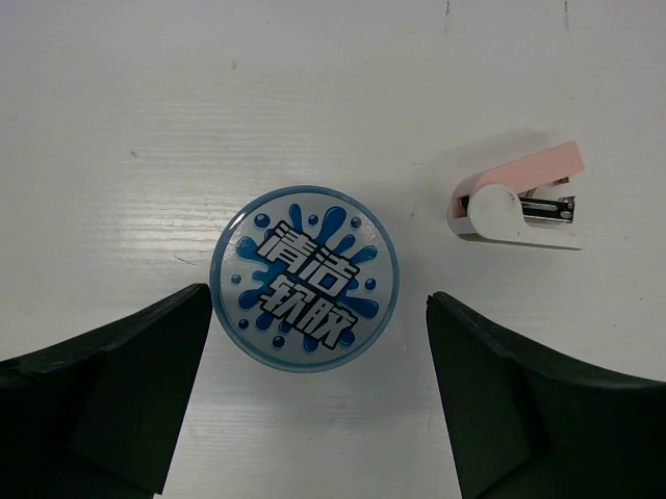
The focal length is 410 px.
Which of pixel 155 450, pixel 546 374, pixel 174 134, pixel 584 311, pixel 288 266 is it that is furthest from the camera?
pixel 584 311

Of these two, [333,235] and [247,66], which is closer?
[333,235]

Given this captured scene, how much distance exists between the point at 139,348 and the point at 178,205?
0.114 metres

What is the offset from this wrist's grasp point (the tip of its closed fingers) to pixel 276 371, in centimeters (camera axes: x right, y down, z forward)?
(-2.3, 4.3, 5.8)

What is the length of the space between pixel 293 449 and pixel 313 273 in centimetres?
12.0

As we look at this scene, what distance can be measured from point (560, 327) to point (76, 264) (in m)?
0.251

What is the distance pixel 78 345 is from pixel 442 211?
17.1cm

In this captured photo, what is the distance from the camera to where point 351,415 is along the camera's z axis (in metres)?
0.212

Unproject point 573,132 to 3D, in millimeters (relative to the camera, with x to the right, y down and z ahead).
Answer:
(128, -64, 215)

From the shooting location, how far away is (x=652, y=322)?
0.224 m

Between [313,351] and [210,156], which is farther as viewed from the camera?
[210,156]

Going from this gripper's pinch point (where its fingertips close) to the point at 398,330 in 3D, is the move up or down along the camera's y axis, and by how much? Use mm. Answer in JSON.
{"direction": "down", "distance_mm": 23}

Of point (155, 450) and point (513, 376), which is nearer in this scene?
point (513, 376)

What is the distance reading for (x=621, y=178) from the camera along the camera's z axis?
8.61 inches

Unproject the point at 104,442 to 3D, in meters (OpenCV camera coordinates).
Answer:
(-0.048, 0.039, 0.084)

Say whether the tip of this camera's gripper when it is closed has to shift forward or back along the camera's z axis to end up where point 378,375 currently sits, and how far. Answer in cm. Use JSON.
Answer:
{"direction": "forward", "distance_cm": 6.3}

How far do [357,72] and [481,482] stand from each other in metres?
0.183

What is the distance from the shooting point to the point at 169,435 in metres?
0.117

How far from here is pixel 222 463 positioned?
207 millimetres

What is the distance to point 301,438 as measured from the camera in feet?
0.689

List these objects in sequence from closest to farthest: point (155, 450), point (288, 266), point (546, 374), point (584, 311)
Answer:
1. point (546, 374)
2. point (155, 450)
3. point (288, 266)
4. point (584, 311)

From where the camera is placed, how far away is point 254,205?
5.31 inches

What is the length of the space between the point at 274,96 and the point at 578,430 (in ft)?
0.616

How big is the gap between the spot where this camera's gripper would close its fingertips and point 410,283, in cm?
7.7

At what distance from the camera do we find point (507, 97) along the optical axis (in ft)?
0.693

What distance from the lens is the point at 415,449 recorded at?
0.707ft

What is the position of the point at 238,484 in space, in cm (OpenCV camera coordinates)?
(-4.8, 11.9, 20.8)
